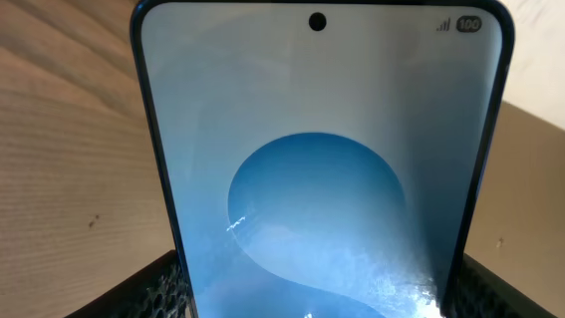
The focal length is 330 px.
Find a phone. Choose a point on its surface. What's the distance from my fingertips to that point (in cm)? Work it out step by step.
Where the fingertips would meet: pixel (317, 270), depth: about 9.5 cm
Phone: pixel (322, 94), depth: about 7.3 cm
Forward = object depth - fingertip depth = 7.3 - 9.5 = -2.2 cm
Right of the fingertips: about 0.1 cm
Down from the fingertips: about -4.8 cm
Distance = sqrt(forward^2 + right^2 + down^2) = sqrt((-2.2)^2 + 0.1^2 + (-4.8)^2) = 5.3 cm
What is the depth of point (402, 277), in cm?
9.1
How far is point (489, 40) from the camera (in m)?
0.066
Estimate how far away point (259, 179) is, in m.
0.082
